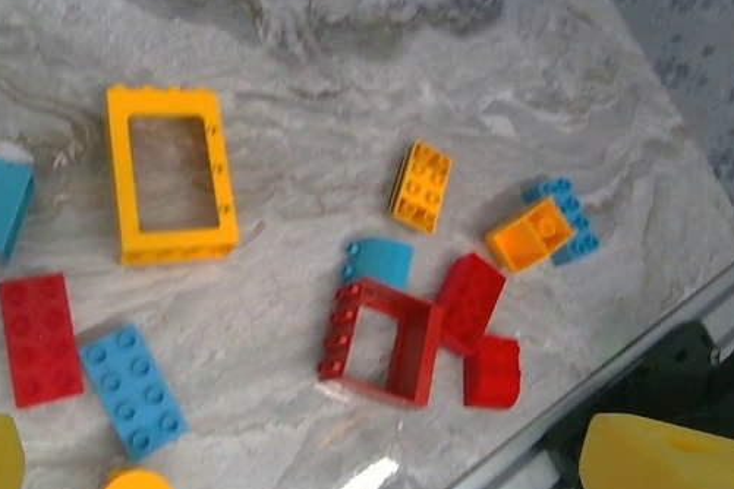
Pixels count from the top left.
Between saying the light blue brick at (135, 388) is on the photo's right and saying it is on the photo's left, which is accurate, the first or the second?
The second.
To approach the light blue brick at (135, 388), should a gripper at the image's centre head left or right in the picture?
Left.
